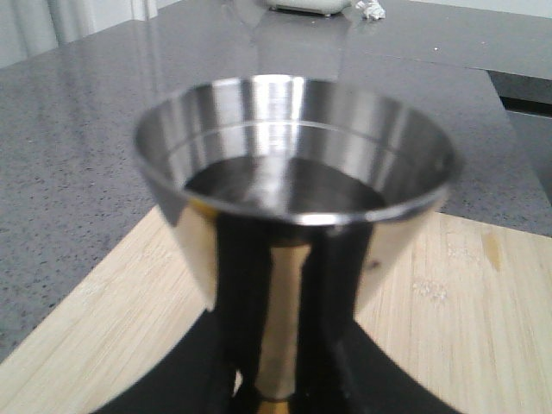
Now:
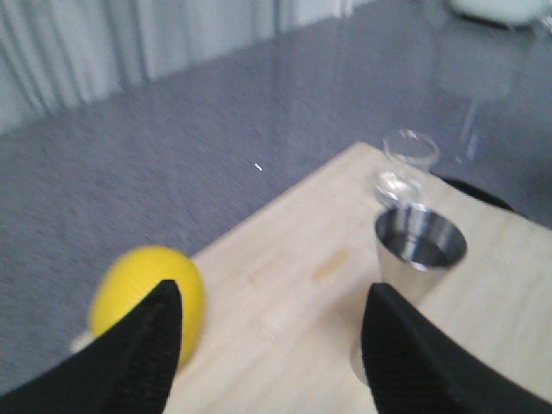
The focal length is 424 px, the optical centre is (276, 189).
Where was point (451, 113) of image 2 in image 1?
hidden
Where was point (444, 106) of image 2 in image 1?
hidden
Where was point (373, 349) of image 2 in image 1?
on the gripper
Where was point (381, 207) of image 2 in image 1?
hidden
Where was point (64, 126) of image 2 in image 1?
out of view
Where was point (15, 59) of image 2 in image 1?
out of view
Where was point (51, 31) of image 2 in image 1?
out of view
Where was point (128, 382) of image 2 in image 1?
on the gripper
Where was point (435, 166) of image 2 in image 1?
hidden
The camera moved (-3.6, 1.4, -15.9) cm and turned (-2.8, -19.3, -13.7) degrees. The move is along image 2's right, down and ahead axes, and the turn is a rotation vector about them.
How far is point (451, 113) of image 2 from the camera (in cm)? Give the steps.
Match in image 1: hidden, so can't triangulate
Estimated depth ≈ 64.0 cm
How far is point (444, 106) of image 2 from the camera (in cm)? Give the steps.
Match in image 1: hidden, so can't triangulate
Estimated depth ≈ 65.7 cm
